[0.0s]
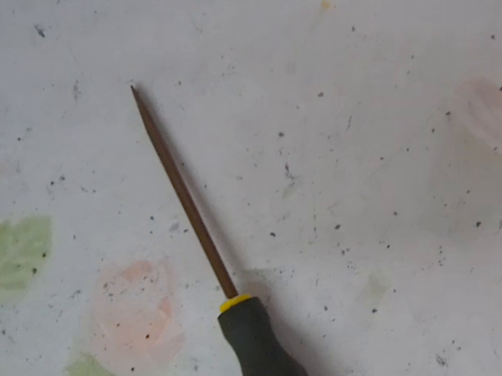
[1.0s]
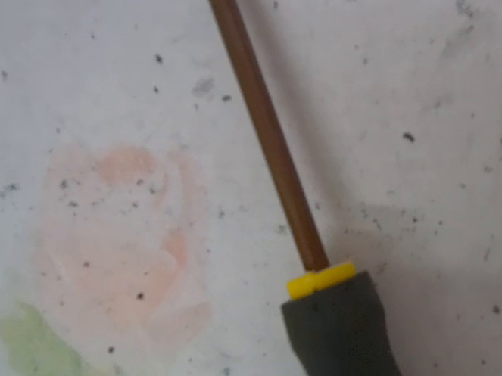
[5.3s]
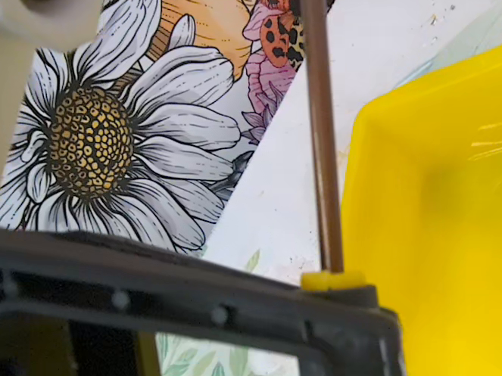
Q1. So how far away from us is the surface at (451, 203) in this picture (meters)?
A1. 0.335 m.

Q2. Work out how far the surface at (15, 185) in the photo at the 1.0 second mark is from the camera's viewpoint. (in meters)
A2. 0.133 m.

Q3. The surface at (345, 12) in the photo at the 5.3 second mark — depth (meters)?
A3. 0.579 m.

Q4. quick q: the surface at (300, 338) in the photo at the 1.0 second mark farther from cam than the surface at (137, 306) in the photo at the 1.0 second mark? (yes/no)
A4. No.

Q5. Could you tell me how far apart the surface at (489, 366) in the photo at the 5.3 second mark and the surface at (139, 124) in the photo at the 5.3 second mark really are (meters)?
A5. 0.454 m.

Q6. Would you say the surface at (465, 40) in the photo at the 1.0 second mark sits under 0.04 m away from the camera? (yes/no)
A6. No.

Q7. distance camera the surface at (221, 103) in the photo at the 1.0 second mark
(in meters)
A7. 0.113 m.

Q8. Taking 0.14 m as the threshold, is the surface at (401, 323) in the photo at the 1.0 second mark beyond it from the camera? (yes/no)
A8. No.

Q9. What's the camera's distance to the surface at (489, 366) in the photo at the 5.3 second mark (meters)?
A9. 0.262 m.

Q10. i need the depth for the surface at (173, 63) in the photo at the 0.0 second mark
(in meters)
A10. 0.247 m.

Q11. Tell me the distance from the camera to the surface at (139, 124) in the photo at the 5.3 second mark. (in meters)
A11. 0.614 m.

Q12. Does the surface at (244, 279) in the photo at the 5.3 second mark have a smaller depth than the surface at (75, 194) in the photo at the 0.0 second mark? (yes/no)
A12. Yes.

